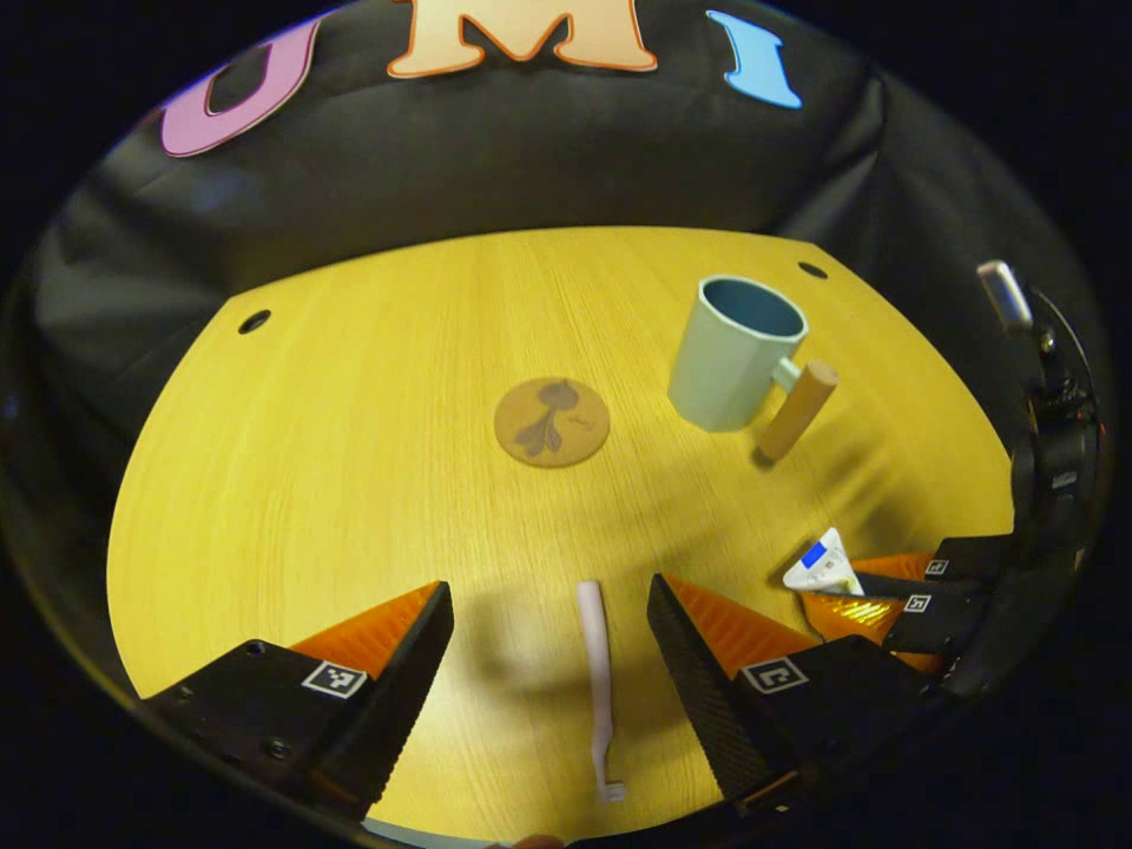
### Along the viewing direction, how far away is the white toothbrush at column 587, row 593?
19.1 centimeters.

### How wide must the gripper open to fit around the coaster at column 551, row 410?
8.3 centimeters.

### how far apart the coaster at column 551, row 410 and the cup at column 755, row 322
17.6 centimeters.

